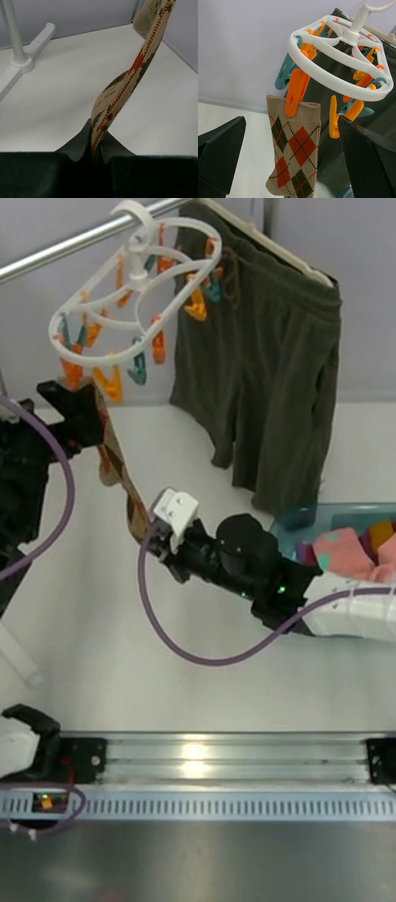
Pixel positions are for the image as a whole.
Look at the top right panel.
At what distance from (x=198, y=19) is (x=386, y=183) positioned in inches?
23.32

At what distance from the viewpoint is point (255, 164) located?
544 millimetres

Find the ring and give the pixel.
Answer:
(340, 80)

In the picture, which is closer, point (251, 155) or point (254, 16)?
point (254, 16)

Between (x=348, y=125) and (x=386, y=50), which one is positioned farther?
(x=386, y=50)

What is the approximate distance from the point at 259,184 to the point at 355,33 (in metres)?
0.499

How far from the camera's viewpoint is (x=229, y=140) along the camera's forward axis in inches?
4.34

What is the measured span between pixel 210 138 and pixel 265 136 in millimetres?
568

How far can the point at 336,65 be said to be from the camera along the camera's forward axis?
1.531 ft

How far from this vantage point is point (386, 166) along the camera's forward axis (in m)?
0.073

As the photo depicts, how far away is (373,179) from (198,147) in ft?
0.296

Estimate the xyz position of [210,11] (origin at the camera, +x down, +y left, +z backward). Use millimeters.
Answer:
(-260, 257, -461)

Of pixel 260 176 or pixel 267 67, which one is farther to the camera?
pixel 267 67

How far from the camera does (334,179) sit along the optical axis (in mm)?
529

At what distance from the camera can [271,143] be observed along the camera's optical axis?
0.627 metres

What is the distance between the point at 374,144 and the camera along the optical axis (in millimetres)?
84

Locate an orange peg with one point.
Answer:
[294,93]

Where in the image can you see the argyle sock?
(293, 152)

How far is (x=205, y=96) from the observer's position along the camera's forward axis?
2.177 feet

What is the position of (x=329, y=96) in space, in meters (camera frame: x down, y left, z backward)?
(-0.008, -0.100, -0.506)
